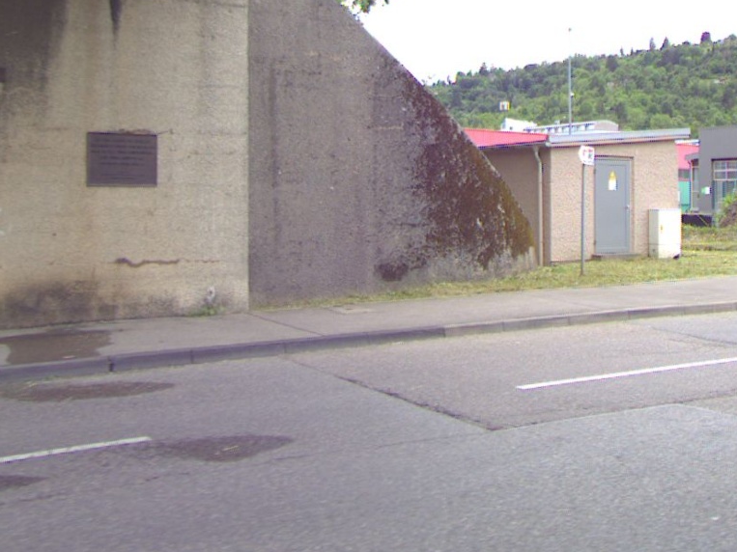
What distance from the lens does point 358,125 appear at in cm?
1395

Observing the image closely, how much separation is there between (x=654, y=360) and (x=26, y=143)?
7125mm

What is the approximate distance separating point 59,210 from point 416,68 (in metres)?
6.71

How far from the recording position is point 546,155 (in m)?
21.5

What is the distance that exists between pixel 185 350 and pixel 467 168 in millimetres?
7210

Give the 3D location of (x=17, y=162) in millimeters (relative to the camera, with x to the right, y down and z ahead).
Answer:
(-3935, -1228, 10703)

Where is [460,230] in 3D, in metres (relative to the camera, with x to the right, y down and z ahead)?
(1.47, -0.72, 15.22)

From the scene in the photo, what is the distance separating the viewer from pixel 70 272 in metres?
11.1

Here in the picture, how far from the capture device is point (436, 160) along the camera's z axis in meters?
14.9

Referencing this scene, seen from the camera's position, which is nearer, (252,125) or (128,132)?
(128,132)

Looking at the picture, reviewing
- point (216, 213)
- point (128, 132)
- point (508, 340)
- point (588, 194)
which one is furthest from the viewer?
point (588, 194)

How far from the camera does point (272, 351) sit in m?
9.34

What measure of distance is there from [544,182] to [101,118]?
12605 millimetres

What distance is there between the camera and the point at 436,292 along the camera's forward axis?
1286 cm

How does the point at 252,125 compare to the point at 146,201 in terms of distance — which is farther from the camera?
the point at 252,125

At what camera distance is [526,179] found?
2202 cm

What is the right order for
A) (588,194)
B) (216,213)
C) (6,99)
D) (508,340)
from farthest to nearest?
(588,194) → (216,213) → (6,99) → (508,340)

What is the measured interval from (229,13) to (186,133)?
1580mm

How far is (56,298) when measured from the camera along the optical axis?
11087mm

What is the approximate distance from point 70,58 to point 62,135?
2.85ft

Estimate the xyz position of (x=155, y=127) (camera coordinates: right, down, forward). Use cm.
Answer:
(-258, -173, 1149)

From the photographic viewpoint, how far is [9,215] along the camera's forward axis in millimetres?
10733

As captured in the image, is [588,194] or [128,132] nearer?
[128,132]
